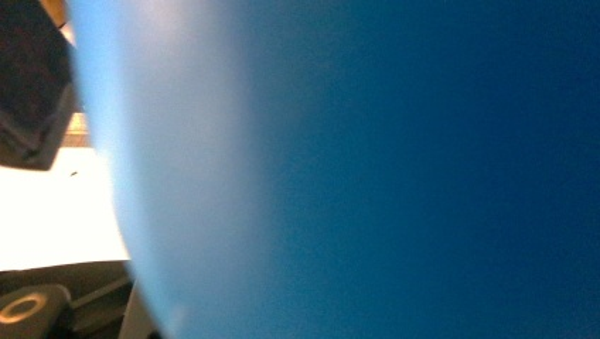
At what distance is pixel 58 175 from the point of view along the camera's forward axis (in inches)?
37.88

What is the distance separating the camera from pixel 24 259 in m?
0.786

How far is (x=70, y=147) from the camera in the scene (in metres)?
1.045

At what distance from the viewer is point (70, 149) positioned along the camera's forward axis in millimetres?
1038

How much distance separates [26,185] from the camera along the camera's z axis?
935mm

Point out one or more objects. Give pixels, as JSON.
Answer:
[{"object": "blue wall", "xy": [367, 170]}]

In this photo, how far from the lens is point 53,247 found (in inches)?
31.77

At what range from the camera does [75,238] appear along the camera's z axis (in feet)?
2.721
